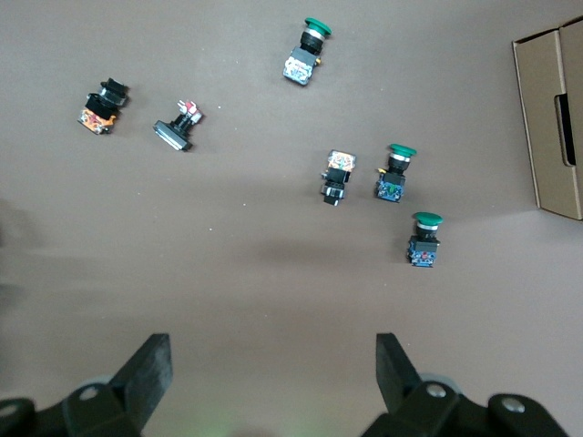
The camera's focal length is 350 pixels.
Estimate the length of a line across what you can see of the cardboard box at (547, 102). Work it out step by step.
Real size ≈ 23.6 cm
Endpoints: (547, 30), (547, 209)
Apparent size = 209 - 30 = 179 px
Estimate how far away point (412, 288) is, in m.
0.565
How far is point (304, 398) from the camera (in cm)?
62.5
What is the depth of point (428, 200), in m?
0.528
